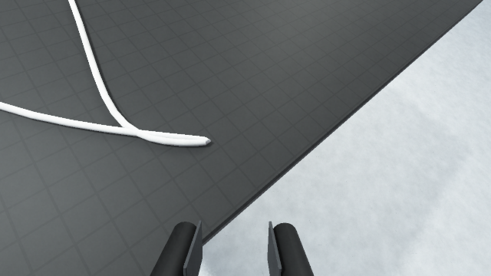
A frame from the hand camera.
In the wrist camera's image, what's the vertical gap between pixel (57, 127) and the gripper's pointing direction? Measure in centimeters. That's 4.8 cm up, gripper frame.
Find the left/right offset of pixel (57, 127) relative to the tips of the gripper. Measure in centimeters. About 12.9 cm to the left, I think.
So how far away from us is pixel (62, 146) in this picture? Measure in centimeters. Close to 15.0 cm.
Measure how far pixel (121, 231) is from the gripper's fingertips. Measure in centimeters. 7.3 cm.
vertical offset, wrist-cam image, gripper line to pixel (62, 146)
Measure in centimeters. It's 3.6 cm up.
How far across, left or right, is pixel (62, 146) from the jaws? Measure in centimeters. Looks like 12.1 cm to the left.
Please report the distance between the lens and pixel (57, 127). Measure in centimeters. I'd say 15.6 cm.
